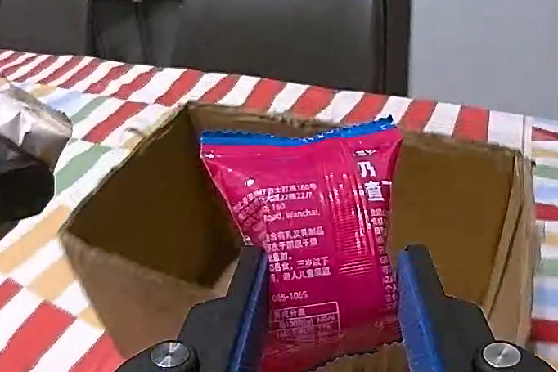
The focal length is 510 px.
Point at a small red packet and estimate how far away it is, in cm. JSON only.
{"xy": [310, 201], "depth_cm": 12.0}
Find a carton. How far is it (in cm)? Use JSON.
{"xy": [151, 245], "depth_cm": 31.8}
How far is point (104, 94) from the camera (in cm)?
70.4
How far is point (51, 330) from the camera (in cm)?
34.2
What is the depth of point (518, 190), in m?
0.273
